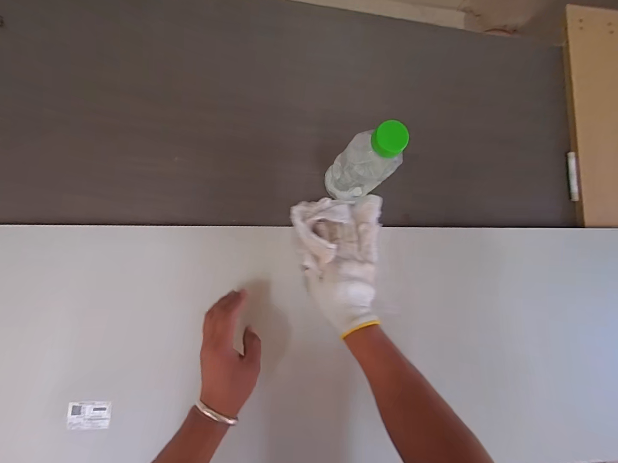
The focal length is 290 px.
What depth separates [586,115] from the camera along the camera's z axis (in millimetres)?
636

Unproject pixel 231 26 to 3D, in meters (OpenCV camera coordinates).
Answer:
(-0.162, -0.431, 0.605)

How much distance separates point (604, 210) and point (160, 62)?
93.7cm

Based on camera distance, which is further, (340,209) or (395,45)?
(395,45)

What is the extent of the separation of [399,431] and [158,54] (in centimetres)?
72.8

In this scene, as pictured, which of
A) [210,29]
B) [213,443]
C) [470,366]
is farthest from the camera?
[470,366]

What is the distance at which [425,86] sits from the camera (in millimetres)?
602

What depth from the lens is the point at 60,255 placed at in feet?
2.816

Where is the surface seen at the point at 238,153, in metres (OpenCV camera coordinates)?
(-0.171, -0.189, 0.694)

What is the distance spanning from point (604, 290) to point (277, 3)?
3.671 ft

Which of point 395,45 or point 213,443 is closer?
point 213,443

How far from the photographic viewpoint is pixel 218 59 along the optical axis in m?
0.616

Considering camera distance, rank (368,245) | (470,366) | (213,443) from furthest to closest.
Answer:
(470,366) → (368,245) → (213,443)

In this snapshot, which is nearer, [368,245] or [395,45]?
[368,245]

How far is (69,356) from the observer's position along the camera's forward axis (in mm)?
850

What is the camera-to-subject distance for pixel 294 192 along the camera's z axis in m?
0.566

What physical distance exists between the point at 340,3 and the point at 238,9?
0.928 m

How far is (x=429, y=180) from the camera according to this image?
1.964 ft

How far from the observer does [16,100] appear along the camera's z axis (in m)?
0.490

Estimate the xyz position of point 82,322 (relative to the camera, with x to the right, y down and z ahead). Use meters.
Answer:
(-0.699, 0.282, 0.889)

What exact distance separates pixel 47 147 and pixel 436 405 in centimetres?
72.3

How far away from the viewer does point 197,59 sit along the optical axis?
1.948 ft

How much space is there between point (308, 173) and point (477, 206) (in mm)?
345
